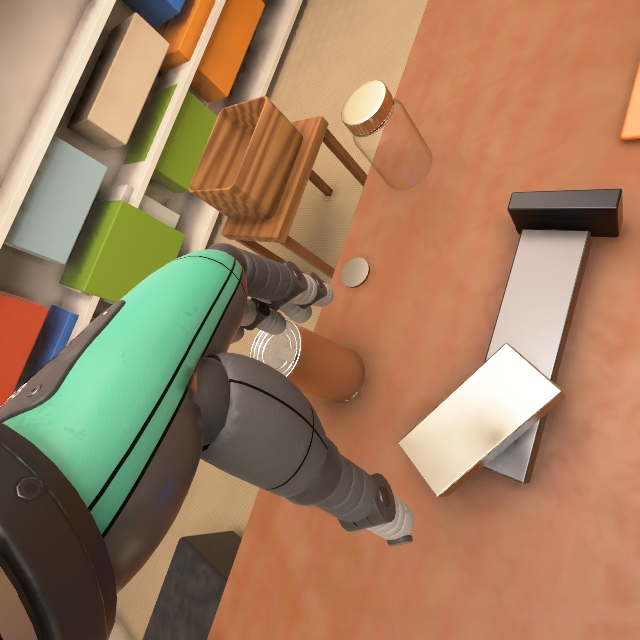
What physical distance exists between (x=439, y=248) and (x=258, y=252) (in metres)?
1.13

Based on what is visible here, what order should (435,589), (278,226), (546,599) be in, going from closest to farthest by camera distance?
(546,599), (435,589), (278,226)

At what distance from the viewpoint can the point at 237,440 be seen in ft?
0.32

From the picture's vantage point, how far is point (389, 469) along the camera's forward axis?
0.44 m

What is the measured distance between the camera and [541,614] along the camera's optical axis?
0.33m

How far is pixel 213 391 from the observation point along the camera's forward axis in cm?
9.5

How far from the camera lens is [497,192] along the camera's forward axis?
0.47m

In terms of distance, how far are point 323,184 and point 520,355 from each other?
5.016 ft

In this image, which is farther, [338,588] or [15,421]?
[338,588]

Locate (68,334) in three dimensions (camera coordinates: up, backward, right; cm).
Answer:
(-6.5, -179.8, -113.2)

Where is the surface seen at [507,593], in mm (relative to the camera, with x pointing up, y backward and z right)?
(-237, -347, 163)

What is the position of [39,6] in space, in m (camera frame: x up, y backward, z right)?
(1.358, -1.730, -1.215)

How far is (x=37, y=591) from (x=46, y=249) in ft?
6.56

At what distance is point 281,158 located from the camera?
127.0 centimetres

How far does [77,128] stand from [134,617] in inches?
85.91

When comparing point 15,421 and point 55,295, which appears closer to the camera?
point 15,421

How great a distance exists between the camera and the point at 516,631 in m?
0.34

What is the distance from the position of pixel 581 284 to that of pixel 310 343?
0.27 m

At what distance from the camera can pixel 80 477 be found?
0.07 m

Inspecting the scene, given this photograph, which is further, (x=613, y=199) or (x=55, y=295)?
(x=55, y=295)

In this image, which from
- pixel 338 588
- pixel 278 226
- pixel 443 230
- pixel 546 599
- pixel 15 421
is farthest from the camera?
pixel 278 226

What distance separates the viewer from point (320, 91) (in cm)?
207.7
